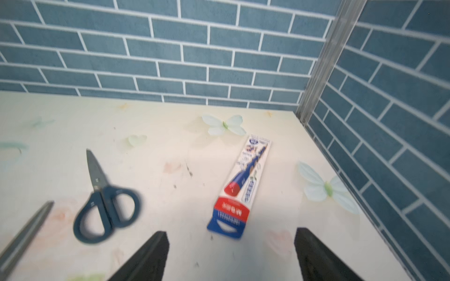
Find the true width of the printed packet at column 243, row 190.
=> Looks like 0.047 meters.
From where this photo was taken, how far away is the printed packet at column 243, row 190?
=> Roughly 0.227 meters from the viewpoint.
